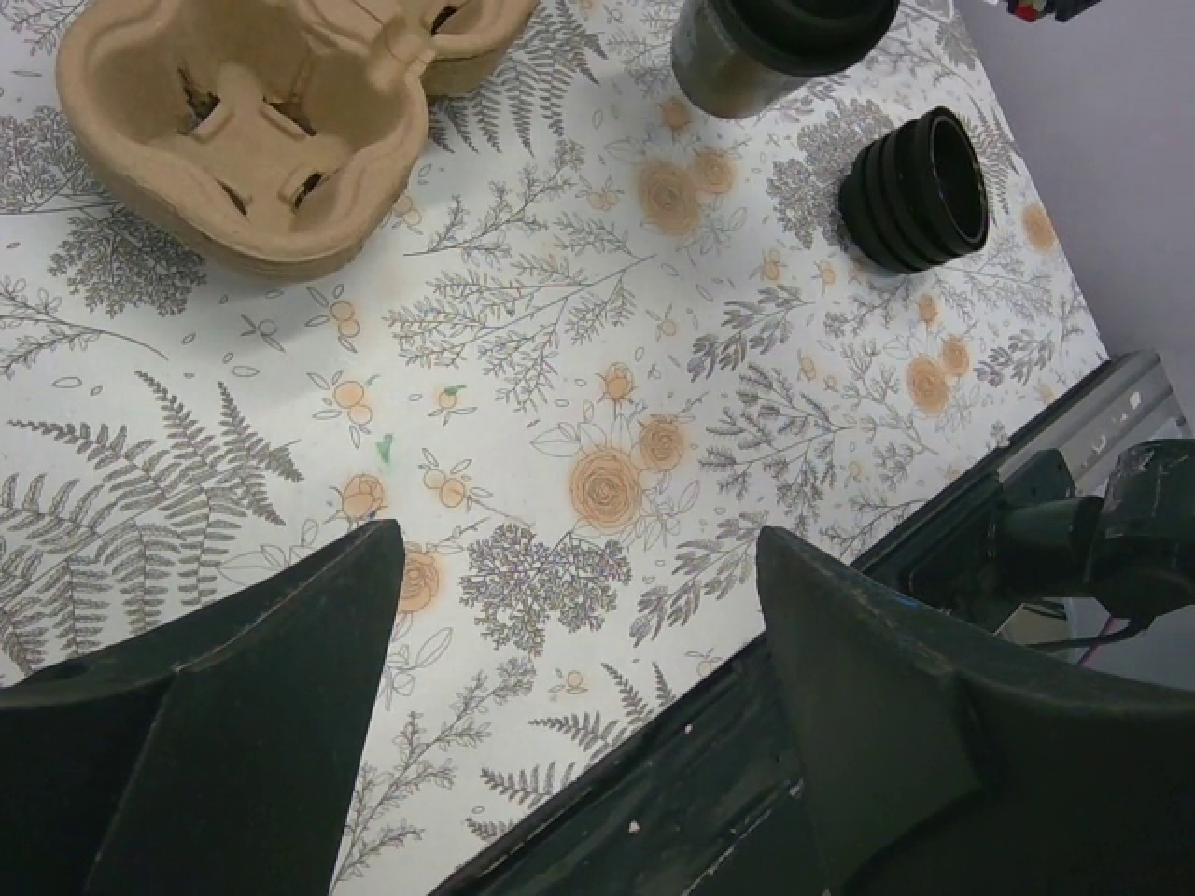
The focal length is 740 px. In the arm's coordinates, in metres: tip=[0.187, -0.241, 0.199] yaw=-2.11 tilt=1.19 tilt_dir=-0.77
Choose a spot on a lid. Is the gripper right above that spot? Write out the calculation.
Lid: at (807, 38)
Going straight down, the gripper lands at: (369, 591)
Error right in the image ~ 0.139 m
Error up in the image ~ 0.233 m
Image right, in the arm's axes = (cos(yaw), sin(yaw)) = (cos(-2.11), sin(-2.11)) = (-0.513, -0.858)
Image up, in the arm's axes = (-sin(yaw), cos(yaw)) = (0.858, -0.513)
Move = error right * image right + error up * image up = 0.139 * (-0.513, -0.858) + 0.233 * (0.858, -0.513) = (0.129, -0.239) m
New position = tip + move = (0.187, -0.241) + (0.129, -0.239) = (0.316, -0.480) m
Distance to move = sqrt(0.129**2 + (-0.239)**2) = 0.272 m
Lined up (within 0.02 m)? 0.272 >= 0.02, so no
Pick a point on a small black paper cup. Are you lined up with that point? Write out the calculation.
Small black paper cup: at (915, 191)
Going straight down, the gripper lands at: (369, 591)
Error right in the image ~ 0.278 m
Error up in the image ~ 0.234 m
Image right, in the arm's axes = (cos(yaw), sin(yaw)) = (cos(-2.11), sin(-2.11)) = (-0.513, -0.858)
Image up, in the arm's axes = (-sin(yaw), cos(yaw)) = (0.858, -0.513)
Move = error right * image right + error up * image up = 0.278 * (-0.513, -0.858) + 0.234 * (0.858, -0.513) = (0.058, -0.359) m
New position = tip + move = (0.187, -0.241) + (0.058, -0.359) = (0.245, -0.600) m
Distance to move = sqrt(0.058**2 + (-0.359)**2) = 0.364 m
Lined up (within 0.02 m)? 0.364 >= 0.02, so no
